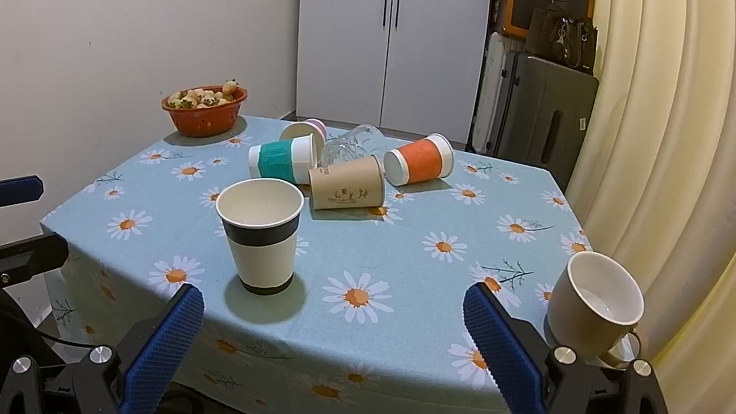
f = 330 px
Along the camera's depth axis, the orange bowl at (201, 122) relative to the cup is farther.
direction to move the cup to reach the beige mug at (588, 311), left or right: right
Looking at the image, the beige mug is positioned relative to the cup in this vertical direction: down.
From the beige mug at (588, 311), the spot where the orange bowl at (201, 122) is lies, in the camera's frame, 18.2 inches to the left, 9.4 inches up and 15.2 inches forward.
